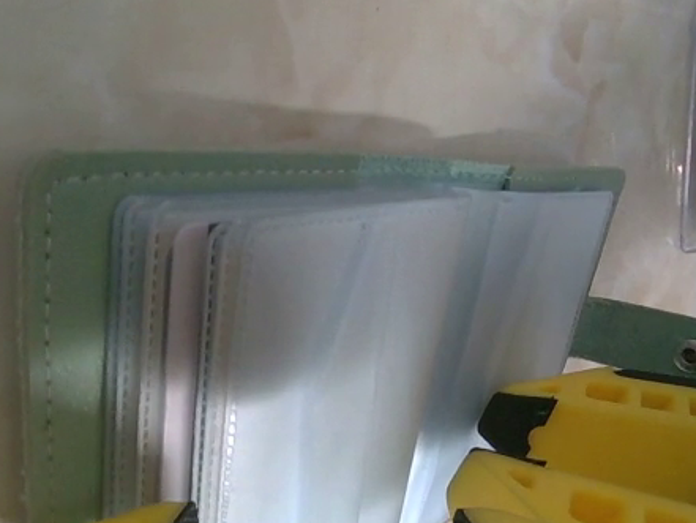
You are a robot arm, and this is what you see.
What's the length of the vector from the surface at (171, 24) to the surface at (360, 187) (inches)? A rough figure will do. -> Roughly 2 in.
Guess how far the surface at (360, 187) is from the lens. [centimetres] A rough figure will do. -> Roughly 12 cm.
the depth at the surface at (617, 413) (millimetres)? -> Roughly 150 mm.
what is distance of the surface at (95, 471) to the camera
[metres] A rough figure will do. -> Roughly 0.09 m.
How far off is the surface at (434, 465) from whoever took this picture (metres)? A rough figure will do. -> Roughly 0.15 m.
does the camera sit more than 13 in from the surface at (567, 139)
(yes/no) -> No.
